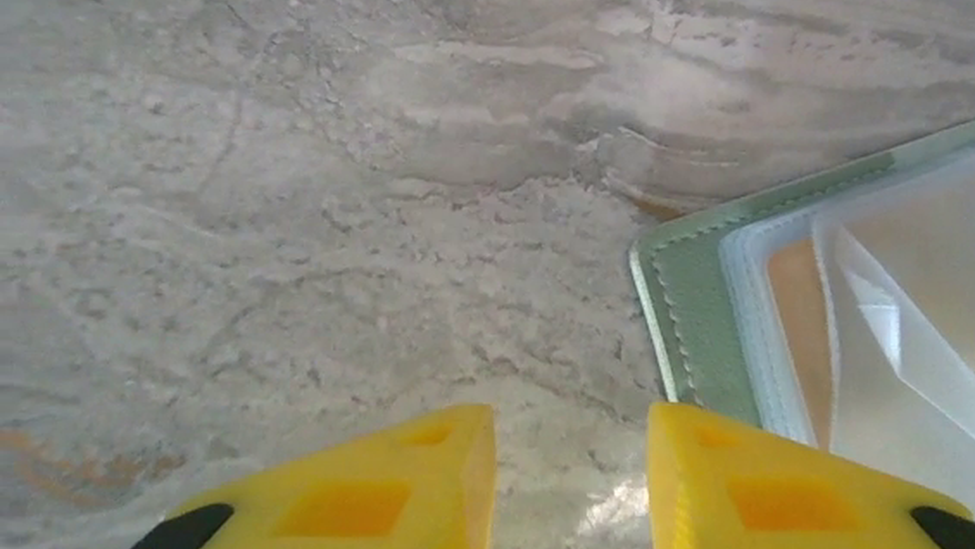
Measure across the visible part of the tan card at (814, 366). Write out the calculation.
Physical span ≈ 3.6 cm
Edges: (788, 246), (829, 434)
Span in pixels = √((829 - 788)² + (434 - 246)²) = 192 px
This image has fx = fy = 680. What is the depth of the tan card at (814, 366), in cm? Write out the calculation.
Distance from the camera = focal length · physical span / span in pixels = 680 · 3.6 / 192 = 12.8 cm
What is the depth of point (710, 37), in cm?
12.4
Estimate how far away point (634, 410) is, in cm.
11.3
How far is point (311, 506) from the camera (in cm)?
6.7
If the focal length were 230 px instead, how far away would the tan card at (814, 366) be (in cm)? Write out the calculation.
Distance from the camera = focal length · physical span / span in pixels = 230 · 3.6 / 192 = 4.3 cm
